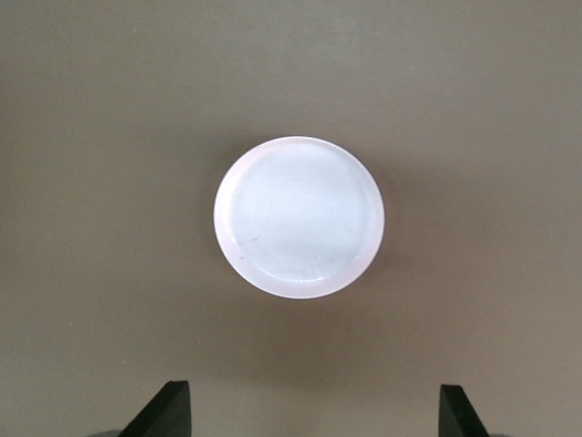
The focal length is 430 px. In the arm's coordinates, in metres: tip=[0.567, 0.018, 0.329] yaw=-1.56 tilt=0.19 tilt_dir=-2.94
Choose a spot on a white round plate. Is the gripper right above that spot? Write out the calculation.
White round plate: pixel (301, 213)
Spot straight below the gripper: (322, 206)
Gap right in the image ≈ -0.023 m
Gap up in the image ≈ -0.008 m
Image right, in the arm's axes = (cos(yaw), sin(yaw)) = (cos(-1.56), sin(-1.56)) = (0.011, -1.000)
Image up, in the arm's axes = (-sin(yaw), cos(yaw)) = (1.000, 0.011)
Move = gap right × image right + gap up × image up = -0.023 × (0.011, -1.000) + (-0.008) × (1.000, 0.011) = (-0.008, 0.023) m
Target = tip + move = (0.567, 0.018) + (-0.008, 0.023) = (0.559, 0.041) m
Distance to move = √((-0.008)² + 0.023²) = 0.024 m
Lined up (within 0.02 m)? 0.024 ≥ 0.02, so no
